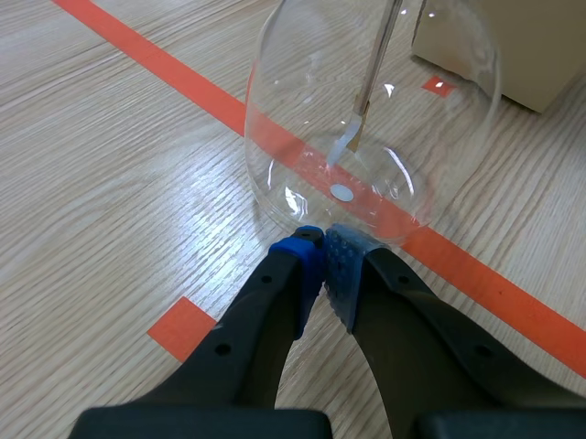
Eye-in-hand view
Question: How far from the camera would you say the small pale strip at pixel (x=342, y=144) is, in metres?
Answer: About 0.201 m

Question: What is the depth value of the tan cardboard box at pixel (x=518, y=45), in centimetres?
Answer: About 21.0 cm

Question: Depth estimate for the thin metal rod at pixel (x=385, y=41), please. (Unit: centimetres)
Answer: About 12.1 cm

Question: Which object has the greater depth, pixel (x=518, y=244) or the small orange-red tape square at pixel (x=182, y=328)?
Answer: Pixel (x=518, y=244)

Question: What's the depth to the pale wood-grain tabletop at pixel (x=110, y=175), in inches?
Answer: About 7.2 in

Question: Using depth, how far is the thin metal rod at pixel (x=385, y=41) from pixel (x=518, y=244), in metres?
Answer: About 0.119 m

